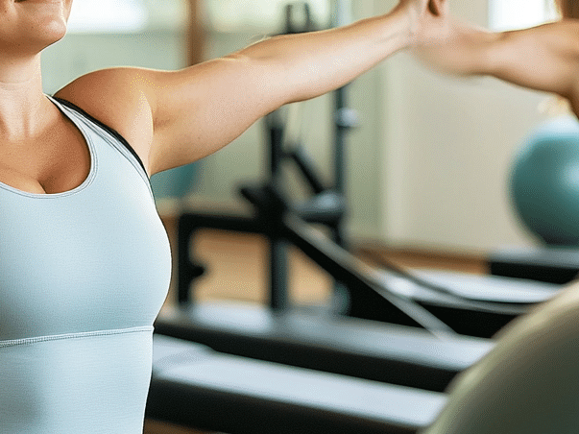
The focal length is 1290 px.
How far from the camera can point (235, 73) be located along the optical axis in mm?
1553

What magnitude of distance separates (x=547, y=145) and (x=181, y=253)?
174 cm

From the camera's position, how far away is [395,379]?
3.50 meters

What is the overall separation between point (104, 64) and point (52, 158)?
595 centimetres

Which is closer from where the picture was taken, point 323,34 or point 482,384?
point 482,384

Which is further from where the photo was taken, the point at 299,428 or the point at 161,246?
the point at 299,428

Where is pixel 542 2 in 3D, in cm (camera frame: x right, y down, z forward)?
(127, -108, 645)

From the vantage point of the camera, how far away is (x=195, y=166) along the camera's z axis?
7622mm

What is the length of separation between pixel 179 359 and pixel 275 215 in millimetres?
691

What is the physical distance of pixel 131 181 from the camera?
54.4 inches

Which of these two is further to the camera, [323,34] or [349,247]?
[349,247]

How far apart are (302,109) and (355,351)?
121 inches

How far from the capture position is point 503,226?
6659 mm

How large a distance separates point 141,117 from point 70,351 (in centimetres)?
29

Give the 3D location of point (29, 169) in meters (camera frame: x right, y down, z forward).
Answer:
(-0.27, -0.05, 1.35)

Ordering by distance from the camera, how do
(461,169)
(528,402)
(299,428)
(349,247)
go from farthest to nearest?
(461,169) > (349,247) > (299,428) > (528,402)

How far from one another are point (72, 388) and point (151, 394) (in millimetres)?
2172

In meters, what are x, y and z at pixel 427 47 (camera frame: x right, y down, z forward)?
(0.20, -0.25, 1.89)

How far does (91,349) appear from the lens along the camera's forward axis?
52.6 inches

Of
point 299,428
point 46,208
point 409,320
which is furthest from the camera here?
point 409,320

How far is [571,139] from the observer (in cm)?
520

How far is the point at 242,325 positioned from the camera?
4.02 meters

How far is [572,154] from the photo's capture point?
5.16 metres
